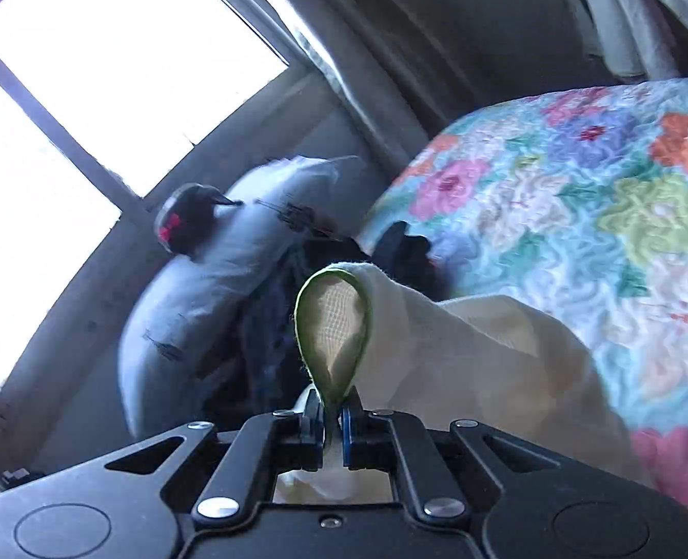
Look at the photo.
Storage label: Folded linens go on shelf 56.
> Camera distance of the point at x=164, y=47 in centimetres? Leave out the unit.
91.6
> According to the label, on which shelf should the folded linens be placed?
Shelf 56
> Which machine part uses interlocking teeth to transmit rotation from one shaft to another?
A gear
> Quick one: depth of the floral quilt @ x=617, y=201 in centimetres? Leave out the unit.
32.6
> I'd like to know which is nearer the camera: the point at x=377, y=455 or the point at x=572, y=157.
point at x=377, y=455
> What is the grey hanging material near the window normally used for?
It is a curtain, which is normally used to block light and provide privacy.
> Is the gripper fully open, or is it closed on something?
The gripper is closed on a pale cloth with green edging.
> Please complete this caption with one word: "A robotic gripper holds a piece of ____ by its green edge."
Fabric
